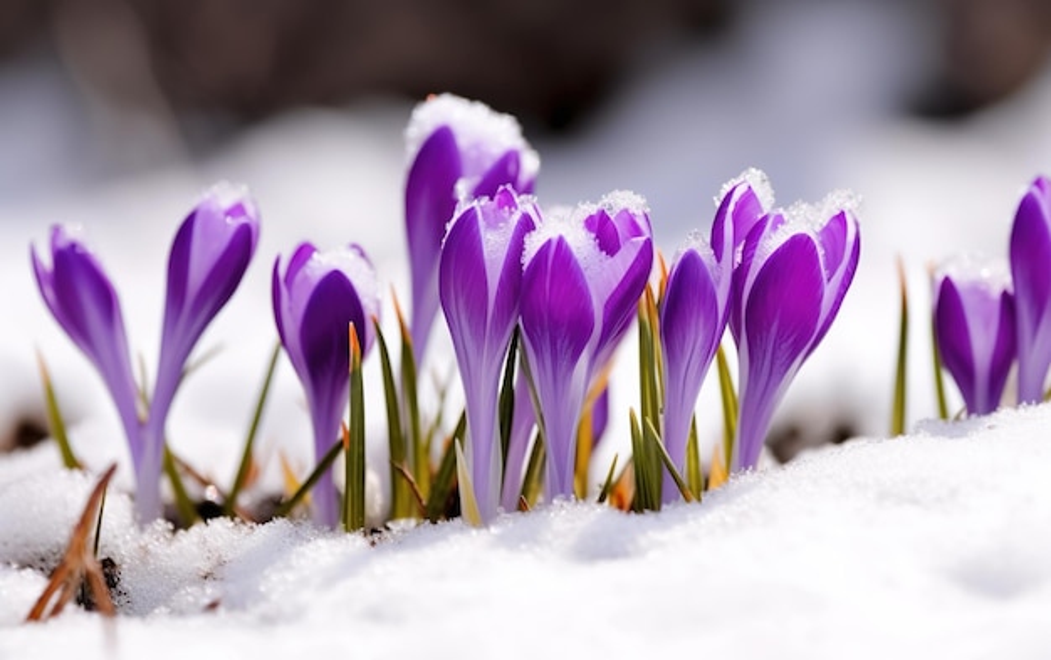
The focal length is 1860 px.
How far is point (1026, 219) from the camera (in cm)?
43.2
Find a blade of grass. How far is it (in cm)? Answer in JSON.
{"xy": [355, 444], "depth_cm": 40.5}
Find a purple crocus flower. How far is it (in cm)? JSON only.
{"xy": [484, 318], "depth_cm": 39.3}
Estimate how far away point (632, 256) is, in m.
0.381
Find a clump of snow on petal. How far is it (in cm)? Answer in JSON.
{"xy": [470, 130], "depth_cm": 44.8}
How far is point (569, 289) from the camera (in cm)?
38.1
